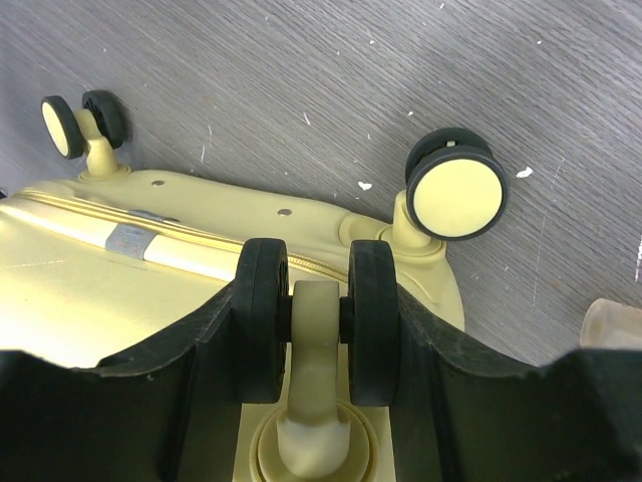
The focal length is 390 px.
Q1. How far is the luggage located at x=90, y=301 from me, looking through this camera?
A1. Close to 23 cm.

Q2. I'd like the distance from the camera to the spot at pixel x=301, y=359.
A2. Roughly 13 cm from the viewpoint.

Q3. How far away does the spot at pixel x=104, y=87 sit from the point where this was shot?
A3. Estimated at 36 cm.

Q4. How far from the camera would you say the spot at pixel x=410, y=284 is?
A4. Roughly 23 cm.

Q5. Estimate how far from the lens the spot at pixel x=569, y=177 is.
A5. 23 cm from the camera.

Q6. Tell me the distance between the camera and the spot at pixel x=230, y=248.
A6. I'd say 24 cm.

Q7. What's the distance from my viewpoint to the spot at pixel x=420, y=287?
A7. 23 cm or so.

